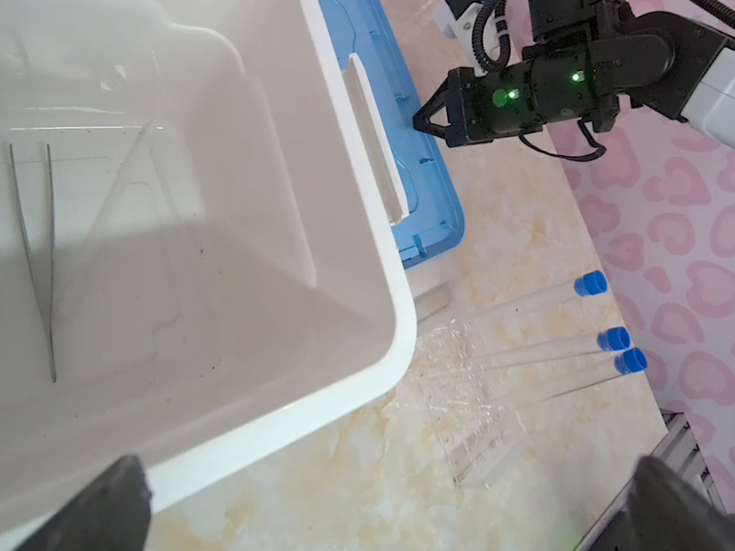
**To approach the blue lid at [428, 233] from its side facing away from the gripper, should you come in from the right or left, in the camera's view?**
right

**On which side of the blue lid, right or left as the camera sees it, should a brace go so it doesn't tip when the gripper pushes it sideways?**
right

